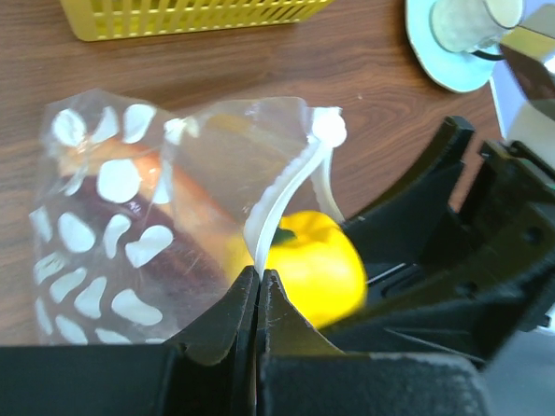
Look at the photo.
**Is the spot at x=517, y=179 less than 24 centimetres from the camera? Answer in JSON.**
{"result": true}

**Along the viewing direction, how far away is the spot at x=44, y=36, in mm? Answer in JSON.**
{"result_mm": 333}

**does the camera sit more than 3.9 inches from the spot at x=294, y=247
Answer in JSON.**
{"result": true}

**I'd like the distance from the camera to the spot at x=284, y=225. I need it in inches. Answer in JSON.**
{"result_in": 7.7}

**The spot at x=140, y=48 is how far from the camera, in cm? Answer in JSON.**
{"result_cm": 36.9}

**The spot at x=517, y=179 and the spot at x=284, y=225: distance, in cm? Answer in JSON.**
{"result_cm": 11.2}

